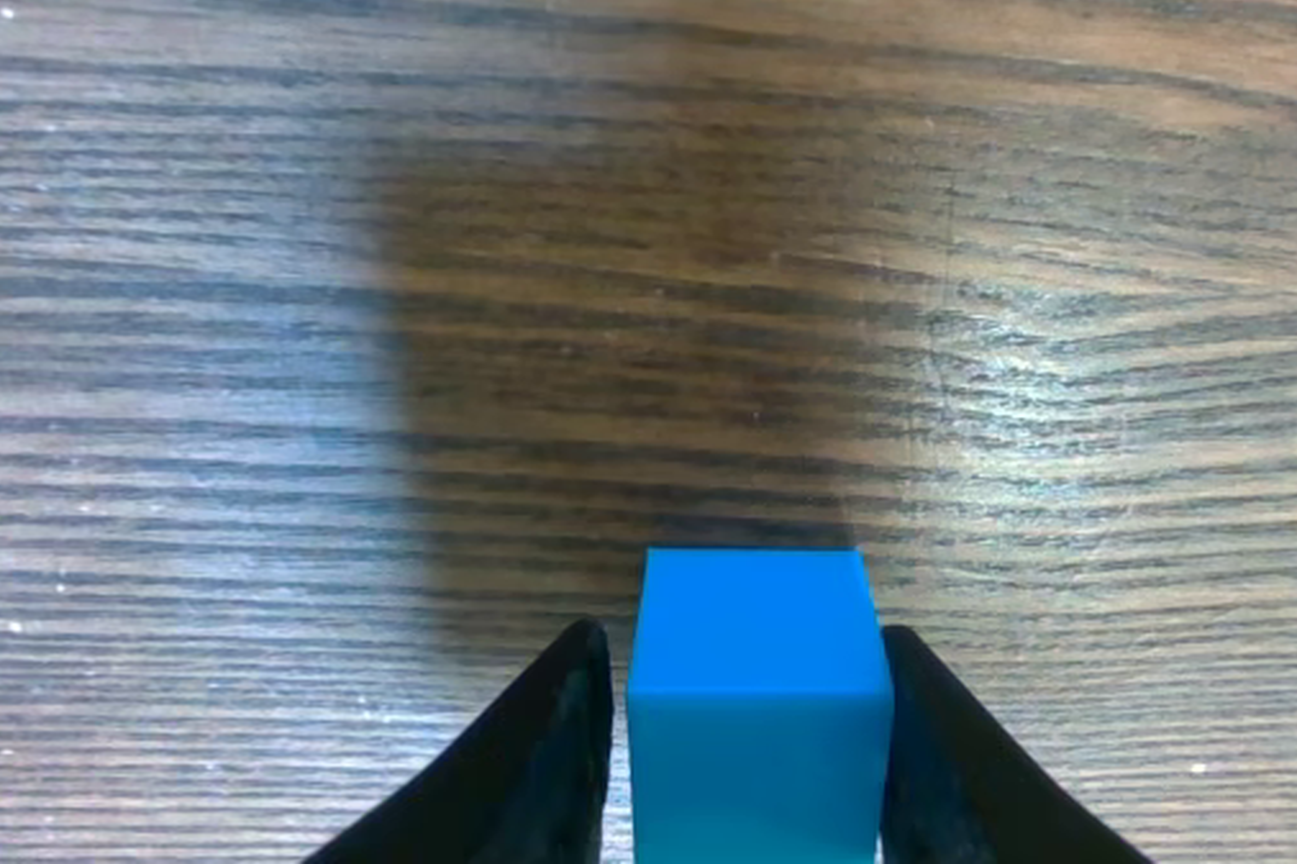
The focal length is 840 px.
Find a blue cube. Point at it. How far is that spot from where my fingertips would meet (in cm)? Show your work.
Where the fingertips would meet: at (749, 669), depth ≈ 9.9 cm
Blue cube: at (760, 688), depth ≈ 7.9 cm
Forward = object depth − fingertip depth = 7.9 − 9.9 = -2.0 cm
Right of the fingertips ≈ 0.1 cm
Down from the fingertips ≈ -0.4 cm
Total distance = √(forward² + right² + down²) = √((-2.0)² + 0.1² + (-0.4)²) = 2.0 cm
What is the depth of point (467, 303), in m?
0.091
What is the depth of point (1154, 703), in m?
0.115
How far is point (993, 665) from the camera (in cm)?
11.2
